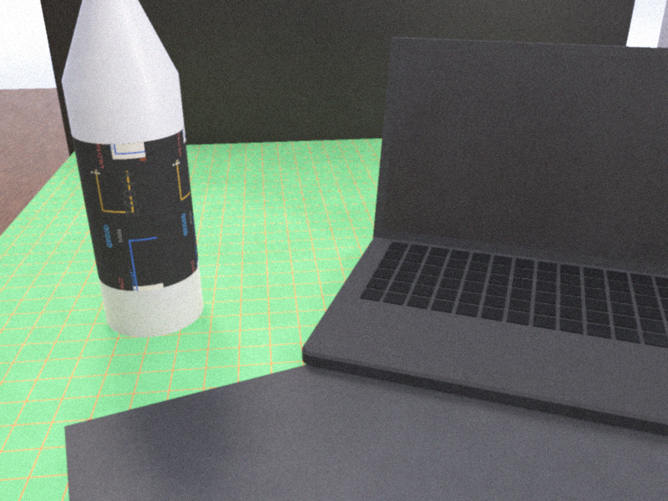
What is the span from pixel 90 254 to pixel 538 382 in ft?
1.390

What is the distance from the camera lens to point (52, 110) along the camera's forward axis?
3836 millimetres

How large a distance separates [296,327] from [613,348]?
0.229 metres

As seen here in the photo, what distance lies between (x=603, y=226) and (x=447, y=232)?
0.134m

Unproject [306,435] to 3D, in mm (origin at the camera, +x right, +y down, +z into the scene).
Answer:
(-16, 111, 379)

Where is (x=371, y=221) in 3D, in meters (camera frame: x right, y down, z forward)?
(0.041, -0.031, 0.675)

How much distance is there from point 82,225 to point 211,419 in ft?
1.176

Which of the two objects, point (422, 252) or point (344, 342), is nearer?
point (344, 342)

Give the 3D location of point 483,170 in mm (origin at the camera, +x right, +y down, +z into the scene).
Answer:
(134, -72, 568)

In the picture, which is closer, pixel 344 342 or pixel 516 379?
pixel 516 379

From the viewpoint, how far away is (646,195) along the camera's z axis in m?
0.531

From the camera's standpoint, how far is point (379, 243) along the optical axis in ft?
1.955

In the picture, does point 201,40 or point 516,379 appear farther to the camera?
point 201,40

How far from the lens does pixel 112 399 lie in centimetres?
41.0

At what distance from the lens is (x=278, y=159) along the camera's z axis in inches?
34.27

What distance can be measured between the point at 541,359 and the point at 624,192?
7.69 inches

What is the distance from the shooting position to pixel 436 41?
0.563 m

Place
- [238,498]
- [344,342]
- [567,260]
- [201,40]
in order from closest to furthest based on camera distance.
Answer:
[238,498] → [344,342] → [567,260] → [201,40]

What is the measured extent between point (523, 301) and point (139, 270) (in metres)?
0.293

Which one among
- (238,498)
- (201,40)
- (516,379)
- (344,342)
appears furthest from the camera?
(201,40)

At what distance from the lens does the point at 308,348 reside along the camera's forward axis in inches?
17.33

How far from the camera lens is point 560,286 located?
51.7cm

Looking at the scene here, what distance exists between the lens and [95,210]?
43.8 cm
